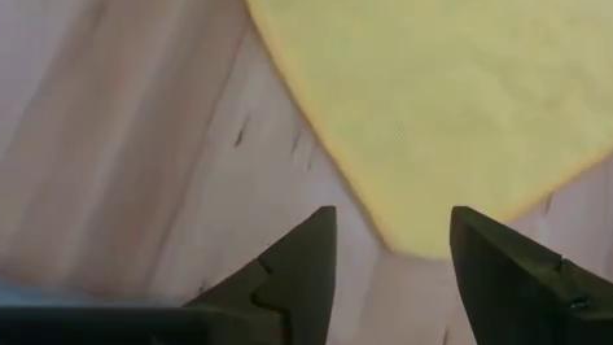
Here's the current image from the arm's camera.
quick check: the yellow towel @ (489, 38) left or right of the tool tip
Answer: right
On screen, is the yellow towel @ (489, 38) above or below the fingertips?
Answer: above
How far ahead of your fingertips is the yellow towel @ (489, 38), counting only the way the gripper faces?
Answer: 15.4 cm
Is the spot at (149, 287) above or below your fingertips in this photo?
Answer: below
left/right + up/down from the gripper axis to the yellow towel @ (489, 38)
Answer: 6.7 cm right / 3.0 cm up
